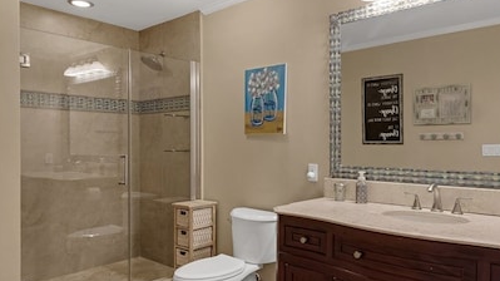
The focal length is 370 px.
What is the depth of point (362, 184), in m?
2.30
